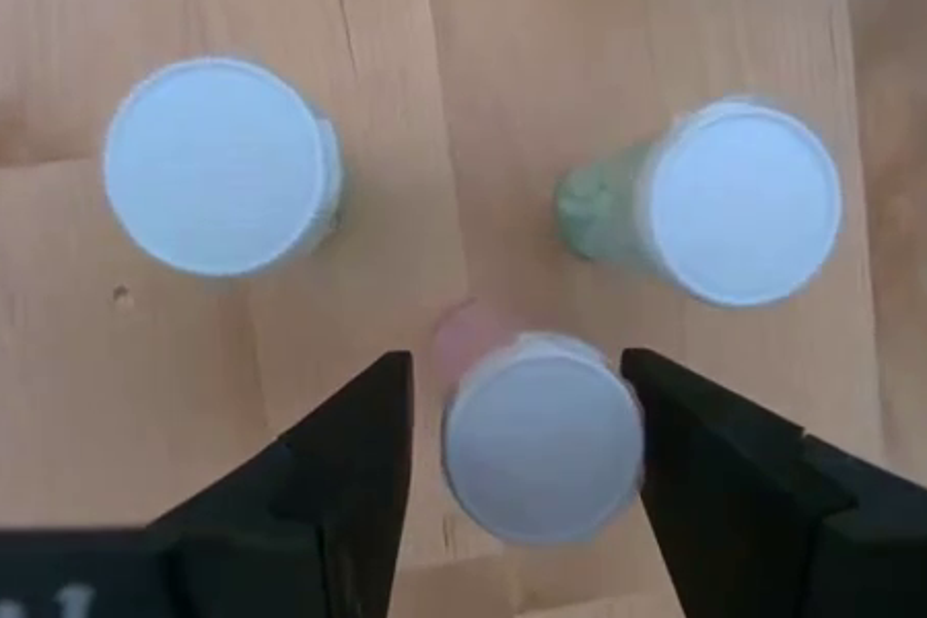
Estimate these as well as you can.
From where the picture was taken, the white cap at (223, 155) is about 7.8 cm away.
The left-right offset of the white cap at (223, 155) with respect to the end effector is 3.8 cm left.
